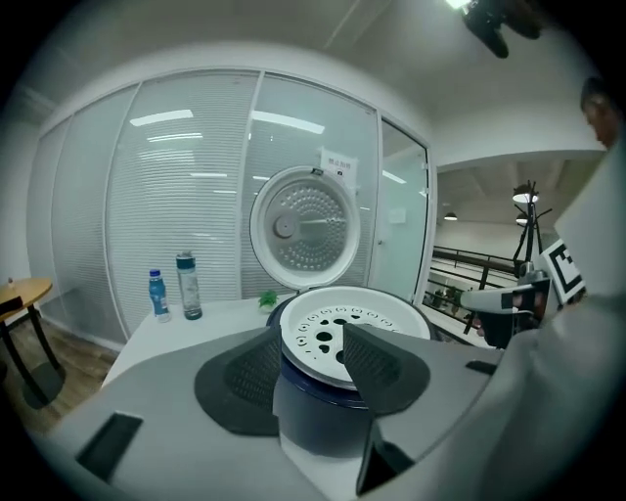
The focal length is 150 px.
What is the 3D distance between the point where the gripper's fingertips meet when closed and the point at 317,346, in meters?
0.123

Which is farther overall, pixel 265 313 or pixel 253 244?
pixel 265 313

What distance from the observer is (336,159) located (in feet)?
3.382

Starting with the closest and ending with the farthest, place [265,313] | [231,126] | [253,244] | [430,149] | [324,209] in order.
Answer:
[253,244], [324,209], [265,313], [231,126], [430,149]

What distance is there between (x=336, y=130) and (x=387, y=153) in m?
0.691

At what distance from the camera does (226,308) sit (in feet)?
1.885

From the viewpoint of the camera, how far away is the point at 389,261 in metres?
2.151

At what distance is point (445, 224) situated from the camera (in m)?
3.516

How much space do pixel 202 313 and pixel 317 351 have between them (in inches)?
22.29

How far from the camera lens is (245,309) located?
1.928 feet

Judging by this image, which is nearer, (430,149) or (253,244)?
(253,244)

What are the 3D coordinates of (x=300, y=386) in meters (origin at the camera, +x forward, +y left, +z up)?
(0.116, 0.012, -0.131)

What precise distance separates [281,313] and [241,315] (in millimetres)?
420

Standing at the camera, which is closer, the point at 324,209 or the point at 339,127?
the point at 324,209

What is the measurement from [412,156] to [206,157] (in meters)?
2.133

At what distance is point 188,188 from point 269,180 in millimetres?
888

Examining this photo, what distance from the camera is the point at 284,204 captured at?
0.283 m

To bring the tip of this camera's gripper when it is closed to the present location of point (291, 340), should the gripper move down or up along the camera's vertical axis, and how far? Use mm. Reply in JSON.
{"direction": "down", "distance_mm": 54}

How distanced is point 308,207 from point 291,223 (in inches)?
2.20

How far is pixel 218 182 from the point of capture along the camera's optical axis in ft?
2.584

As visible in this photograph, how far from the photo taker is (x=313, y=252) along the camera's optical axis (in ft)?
1.082

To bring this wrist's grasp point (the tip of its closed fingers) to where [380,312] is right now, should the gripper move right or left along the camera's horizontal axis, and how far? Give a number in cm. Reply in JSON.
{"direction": "right", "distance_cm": 12.6}

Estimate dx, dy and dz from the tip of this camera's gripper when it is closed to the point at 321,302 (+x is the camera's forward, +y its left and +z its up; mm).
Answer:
(183, -10, -50)

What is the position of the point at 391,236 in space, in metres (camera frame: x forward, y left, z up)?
(2.102, -1.211, 0.248)

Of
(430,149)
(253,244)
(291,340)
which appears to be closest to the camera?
(291,340)

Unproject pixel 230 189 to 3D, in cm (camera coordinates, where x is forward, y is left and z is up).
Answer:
(82.2, 51.6, 39.8)

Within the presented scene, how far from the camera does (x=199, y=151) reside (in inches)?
27.63
